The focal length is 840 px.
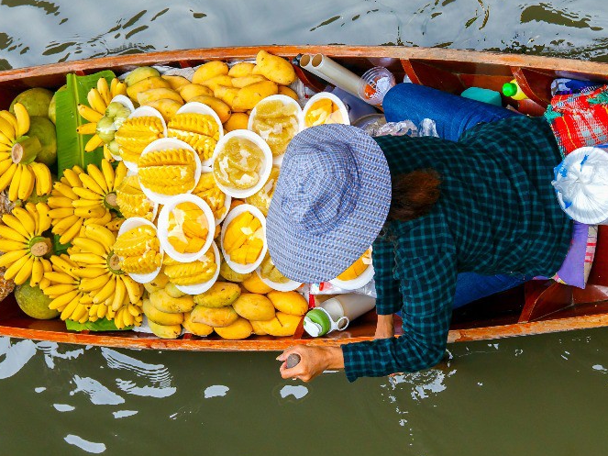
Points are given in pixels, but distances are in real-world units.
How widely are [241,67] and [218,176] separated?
2.01 ft

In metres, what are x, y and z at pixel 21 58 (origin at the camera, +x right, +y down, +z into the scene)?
(-1.73, -1.05, 5.17)

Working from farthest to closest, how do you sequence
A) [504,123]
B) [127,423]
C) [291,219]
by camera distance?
[127,423] > [504,123] > [291,219]

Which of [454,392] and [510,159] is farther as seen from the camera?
[454,392]

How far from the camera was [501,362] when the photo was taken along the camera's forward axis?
4541mm

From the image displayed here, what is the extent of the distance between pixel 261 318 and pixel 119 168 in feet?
3.31

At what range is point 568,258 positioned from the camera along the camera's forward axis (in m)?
3.57

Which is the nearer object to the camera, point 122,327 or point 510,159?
point 510,159

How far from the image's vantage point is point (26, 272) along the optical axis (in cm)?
414

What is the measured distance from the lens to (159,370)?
497 centimetres

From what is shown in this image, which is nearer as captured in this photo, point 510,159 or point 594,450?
point 510,159

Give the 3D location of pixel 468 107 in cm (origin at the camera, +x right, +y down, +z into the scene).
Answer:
(71, -52, 362)

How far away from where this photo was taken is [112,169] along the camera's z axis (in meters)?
4.20

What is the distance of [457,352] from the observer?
4.60 metres

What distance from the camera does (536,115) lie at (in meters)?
3.83

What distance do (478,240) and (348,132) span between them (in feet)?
2.10

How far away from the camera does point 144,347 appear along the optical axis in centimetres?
424

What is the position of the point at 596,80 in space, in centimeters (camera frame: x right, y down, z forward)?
(127, -64, 360)

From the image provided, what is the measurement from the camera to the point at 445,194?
9.69ft

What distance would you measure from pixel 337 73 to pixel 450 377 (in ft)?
5.91

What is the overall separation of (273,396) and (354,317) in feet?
3.65

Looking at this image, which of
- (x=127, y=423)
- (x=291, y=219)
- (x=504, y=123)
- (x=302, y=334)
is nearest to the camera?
(x=291, y=219)

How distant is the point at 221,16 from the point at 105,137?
1.24 meters
